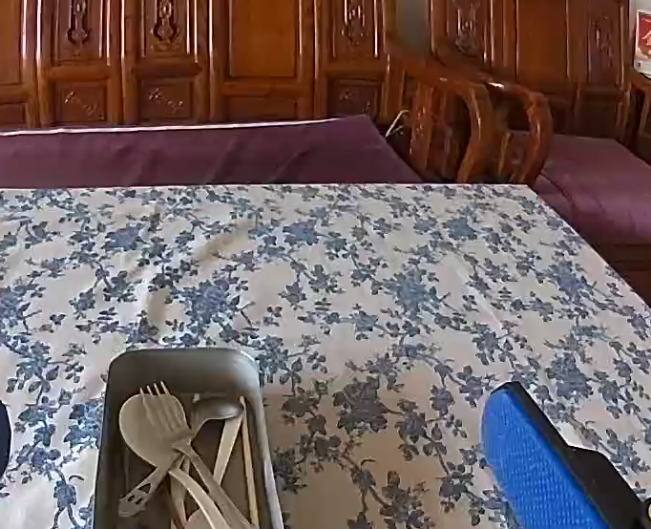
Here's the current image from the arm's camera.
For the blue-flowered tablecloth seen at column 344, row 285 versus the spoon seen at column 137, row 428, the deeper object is the blue-flowered tablecloth.
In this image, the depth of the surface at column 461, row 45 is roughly 151 centimetres.
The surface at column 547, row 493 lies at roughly 10 centimetres from the camera.
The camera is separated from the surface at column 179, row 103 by 141 centimetres.
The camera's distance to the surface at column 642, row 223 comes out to 115 centimetres.
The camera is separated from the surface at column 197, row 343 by 57 centimetres.
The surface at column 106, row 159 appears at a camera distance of 118 centimetres.
